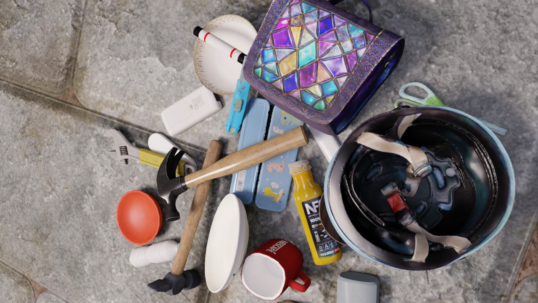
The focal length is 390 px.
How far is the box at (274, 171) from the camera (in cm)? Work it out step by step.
Opposite edges: (266, 100), (243, 203)
Physical size ≈ 20.1 cm
Apparent size = √((266 − 243)² + (203 − 100)²) = 106 px
Distance = focal length × physical size / apparent size = 390 × 20.1 / 106 = 74.0 cm
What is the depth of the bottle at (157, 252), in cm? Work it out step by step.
Opposite edges: (128, 258), (178, 248)
Physical size ≈ 11.0 cm
Apparent size = √((178 − 128)² + (258 − 248)²) = 51 px
Distance = focal length × physical size / apparent size = 390 × 11.0 / 51 = 84.1 cm
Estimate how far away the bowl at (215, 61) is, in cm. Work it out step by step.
Opposite edges: (237, 15), (208, 89)
Physical size ≈ 15.3 cm
Apparent size = √((237 − 208)² + (89 − 15)²) = 79 px
Distance = focal length × physical size / apparent size = 390 × 15.3 / 79 = 75.5 cm
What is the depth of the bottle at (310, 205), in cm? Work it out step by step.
Opposite edges: (298, 160), (330, 263)
Physical size ≈ 19.4 cm
Apparent size = √((330 − 298)² + (263 − 160)²) = 108 px
Distance = focal length × physical size / apparent size = 390 × 19.4 / 108 = 70.1 cm
